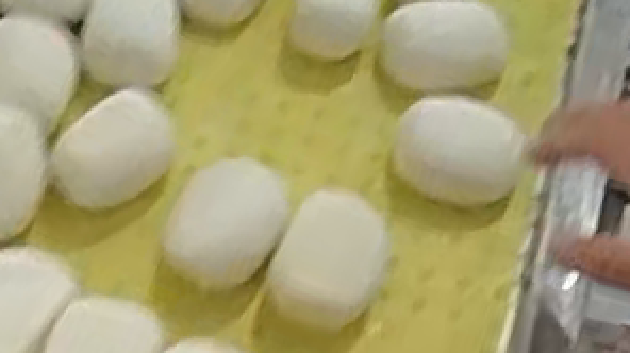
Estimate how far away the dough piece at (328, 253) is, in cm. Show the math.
Edge pixels: (362, 197), (300, 327)
True size ~ 7.9 cm
Size in the image = sqrt((362 - 300)**2 + (327 - 197)**2) = 144 px
Focal length ~ 1270 px
Depth = focal length * true size / size in the image = 1270 * 7.9 / 144 = 69.7 cm
